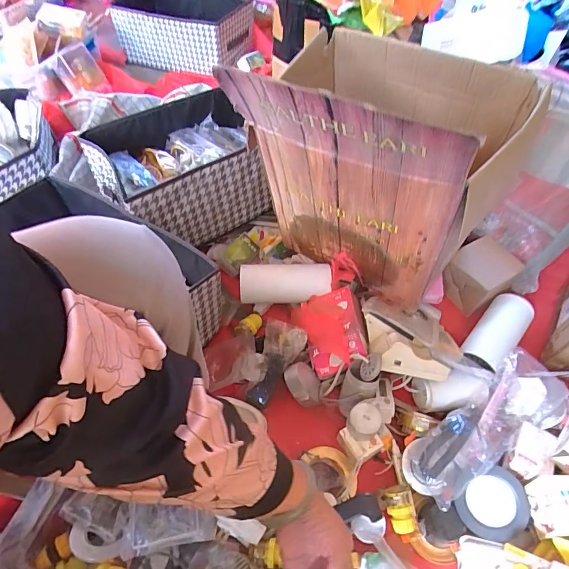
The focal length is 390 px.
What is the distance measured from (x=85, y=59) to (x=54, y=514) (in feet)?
4.601

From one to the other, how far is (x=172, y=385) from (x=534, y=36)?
133.5cm

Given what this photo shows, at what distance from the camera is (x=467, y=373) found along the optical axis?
2.166 feet

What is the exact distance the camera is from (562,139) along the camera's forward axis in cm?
80.0

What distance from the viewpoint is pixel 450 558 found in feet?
1.893

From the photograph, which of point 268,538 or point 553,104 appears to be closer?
point 268,538

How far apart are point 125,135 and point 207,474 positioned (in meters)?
0.817

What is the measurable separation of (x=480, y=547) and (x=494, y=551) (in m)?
0.017

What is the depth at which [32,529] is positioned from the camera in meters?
0.540

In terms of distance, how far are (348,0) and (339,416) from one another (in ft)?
2.533

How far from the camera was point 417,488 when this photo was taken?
2.028 feet

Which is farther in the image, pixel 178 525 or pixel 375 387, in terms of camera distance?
pixel 375 387

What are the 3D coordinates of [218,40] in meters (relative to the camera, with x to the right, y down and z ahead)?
(-0.226, -0.838, 1.353)

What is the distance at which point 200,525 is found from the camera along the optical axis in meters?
0.554

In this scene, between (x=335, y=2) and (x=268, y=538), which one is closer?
(x=268, y=538)

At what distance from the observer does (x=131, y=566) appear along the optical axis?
21.34 inches

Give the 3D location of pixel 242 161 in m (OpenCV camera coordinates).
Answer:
(-0.081, -0.239, 0.763)

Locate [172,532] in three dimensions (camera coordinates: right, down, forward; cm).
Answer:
(-15.5, 34.2, 54.3)

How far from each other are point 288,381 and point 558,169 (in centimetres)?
69.7

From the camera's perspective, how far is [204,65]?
1.419 m

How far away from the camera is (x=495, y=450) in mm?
600

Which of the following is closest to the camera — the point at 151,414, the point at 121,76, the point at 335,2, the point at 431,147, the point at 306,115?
the point at 151,414

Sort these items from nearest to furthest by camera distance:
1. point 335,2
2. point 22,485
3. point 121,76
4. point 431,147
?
point 431,147 < point 22,485 < point 335,2 < point 121,76
